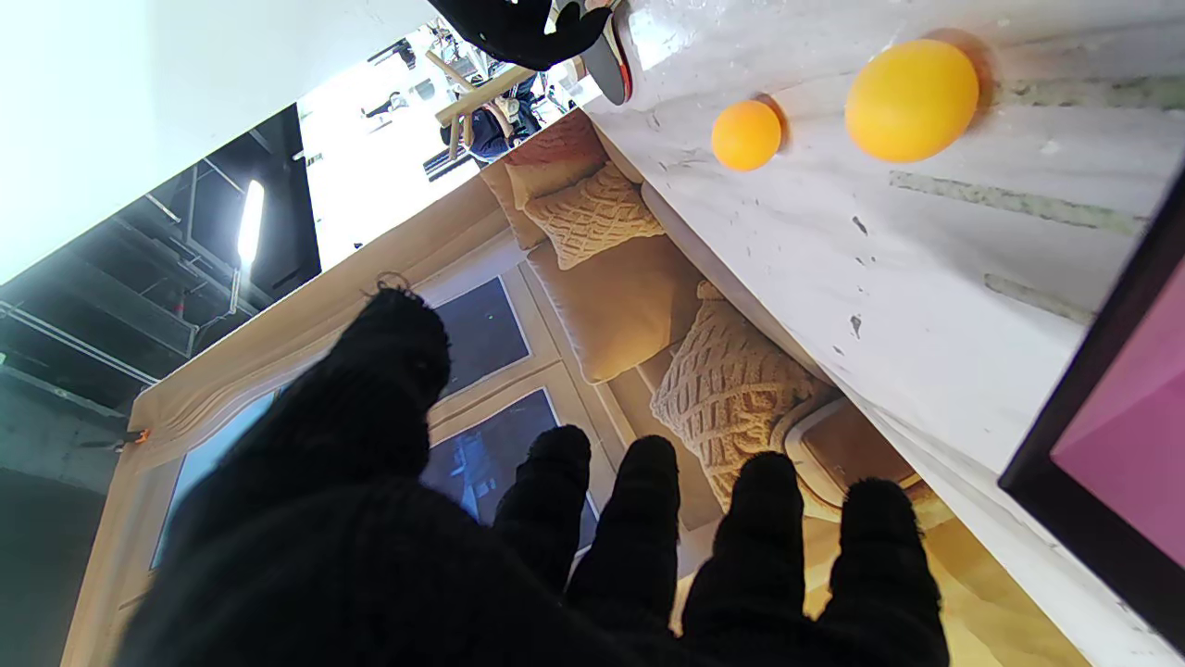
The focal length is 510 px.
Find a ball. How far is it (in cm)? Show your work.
Location: (915, 89)
Edges: (912, 42), (912, 161)
Size in pixels = 161 - 42 = 119 px
True size ≈ 3.8 cm
Distance from the camera = focal length · true size / size in pixels = 510 · 3.8 / 119 = 16.3 cm
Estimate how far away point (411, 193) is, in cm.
408.4
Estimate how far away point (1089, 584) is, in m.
0.262
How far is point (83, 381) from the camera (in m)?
2.806
